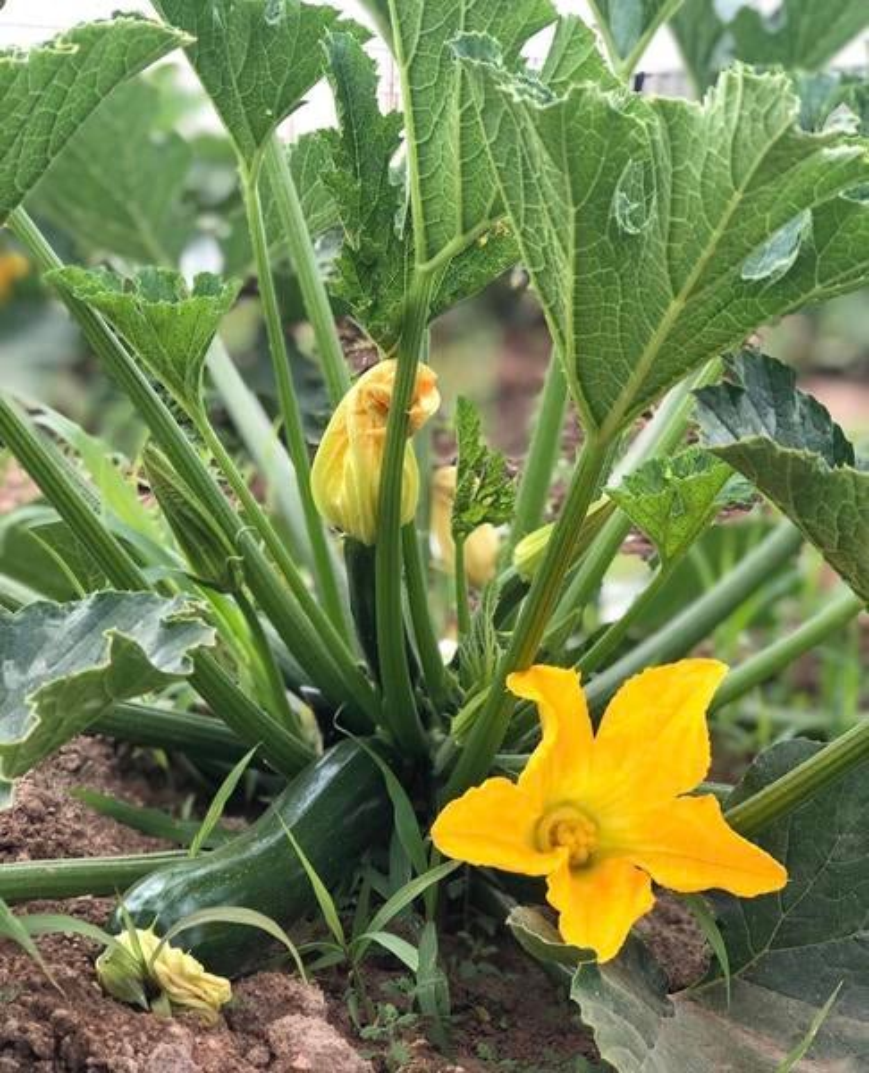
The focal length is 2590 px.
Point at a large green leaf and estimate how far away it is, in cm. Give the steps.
Position in the image: (160, 319)
Edge pixels: (59, 269), (206, 351)
Size in pixels = √((206 − 59)² + (351 − 269)²) = 168 px
Real size ≈ 7.5 cm
Distance from the camera = focal length × real size / size in pixels = 2590 × 7.5 / 168 = 115.6 cm
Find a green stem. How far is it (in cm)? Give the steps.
Position in the image: (197, 481)
Edge pixels: (15, 213), (365, 710)
Size in pixels = √((365 − 15)² + (710 − 213)²) = 608 px
Real size ≈ 29.1 cm
Distance from the camera = focal length × real size / size in pixels = 2590 × 29.1 / 608 = 124.0 cm
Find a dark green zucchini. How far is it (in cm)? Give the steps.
Position in the image: (270, 862)
Edge pixels: (117, 927), (381, 777)
Size in pixels = √((381 − 117)² + (927 − 777)²) = 304 px
Real size ≈ 14.3 cm
Distance from the camera = focal length × real size / size in pixels = 2590 × 14.3 / 304 = 121.8 cm
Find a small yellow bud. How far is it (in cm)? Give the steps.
Position in the image: (367, 451)
Edge pixels: (338, 528), (396, 363)
Size in pixels = √((396 − 338)² + (528 − 363)²) = 175 px
Real size ≈ 8.1 cm
Distance from the camera = focal length × real size / size in pixels = 2590 × 8.1 / 175 = 119.9 cm
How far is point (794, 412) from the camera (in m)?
1.139
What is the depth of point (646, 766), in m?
1.130
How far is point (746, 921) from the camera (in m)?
1.188
